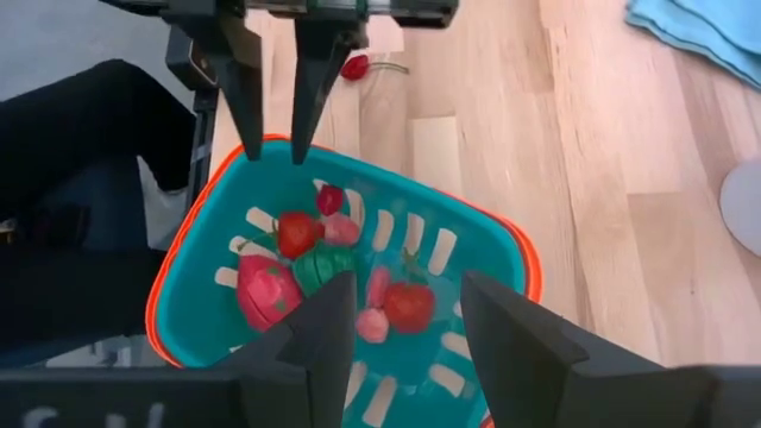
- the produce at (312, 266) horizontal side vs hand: left
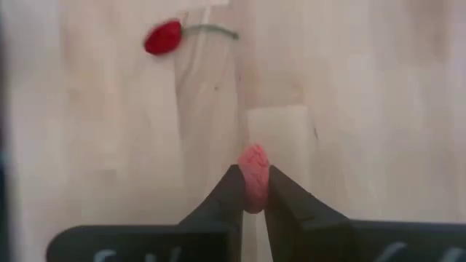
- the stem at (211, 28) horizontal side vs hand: left
